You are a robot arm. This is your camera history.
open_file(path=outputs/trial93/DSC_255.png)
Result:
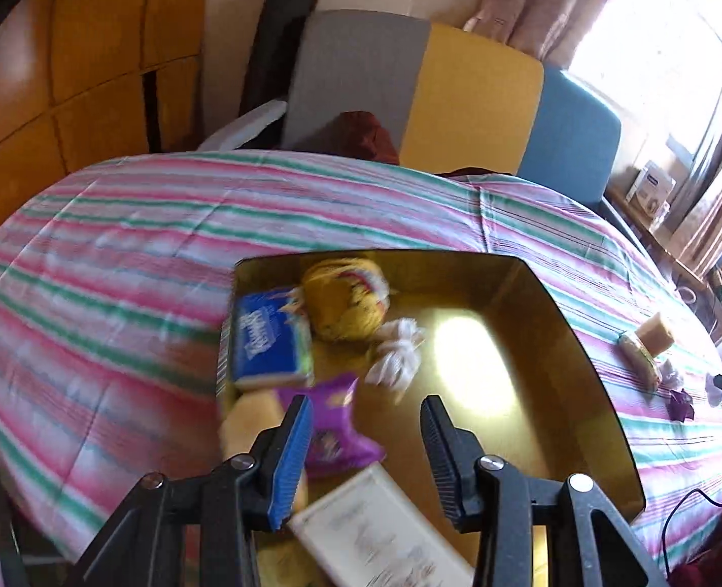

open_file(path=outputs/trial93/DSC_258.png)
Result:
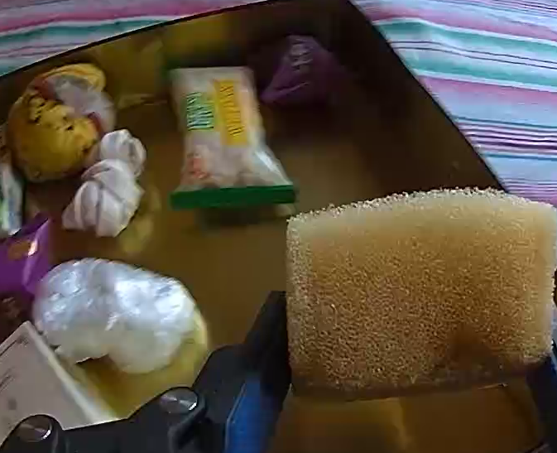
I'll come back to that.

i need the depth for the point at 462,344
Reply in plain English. The scene depth at the point at 462,344 is 0.086 m.
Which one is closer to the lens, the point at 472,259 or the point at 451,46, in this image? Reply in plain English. Out of the point at 472,259 and the point at 451,46, closest to the camera is the point at 472,259.
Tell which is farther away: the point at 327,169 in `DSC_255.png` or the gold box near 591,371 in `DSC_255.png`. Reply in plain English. Of the two, the point at 327,169 in `DSC_255.png` and the gold box near 591,371 in `DSC_255.png`, the farther is the point at 327,169 in `DSC_255.png`.
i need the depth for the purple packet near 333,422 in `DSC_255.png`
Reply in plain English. The purple packet near 333,422 in `DSC_255.png` lies at roughly 0.167 m from the camera.
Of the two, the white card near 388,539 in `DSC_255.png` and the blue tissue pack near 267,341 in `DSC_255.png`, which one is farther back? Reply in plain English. Of the white card near 388,539 in `DSC_255.png` and the blue tissue pack near 267,341 in `DSC_255.png`, the one farther from the camera is the blue tissue pack.
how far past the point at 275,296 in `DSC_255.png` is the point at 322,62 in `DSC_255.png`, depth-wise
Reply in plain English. The front-to-back separation from the point at 275,296 in `DSC_255.png` back to the point at 322,62 in `DSC_255.png` is 0.526 m.
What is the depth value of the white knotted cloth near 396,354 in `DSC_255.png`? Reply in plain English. From the lens, the white knotted cloth near 396,354 in `DSC_255.png` is about 0.211 m away.
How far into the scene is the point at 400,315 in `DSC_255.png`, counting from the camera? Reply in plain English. From the lens, the point at 400,315 in `DSC_255.png` is about 0.282 m away.
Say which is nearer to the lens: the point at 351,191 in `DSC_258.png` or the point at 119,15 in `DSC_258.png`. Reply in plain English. Weighing the point at 351,191 in `DSC_258.png` against the point at 119,15 in `DSC_258.png` for camera distance, the nearer is the point at 351,191 in `DSC_258.png`.
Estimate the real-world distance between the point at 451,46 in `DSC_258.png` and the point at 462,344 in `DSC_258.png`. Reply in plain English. Measured point to point, the point at 451,46 in `DSC_258.png` and the point at 462,344 in `DSC_258.png` are 0.316 m apart.
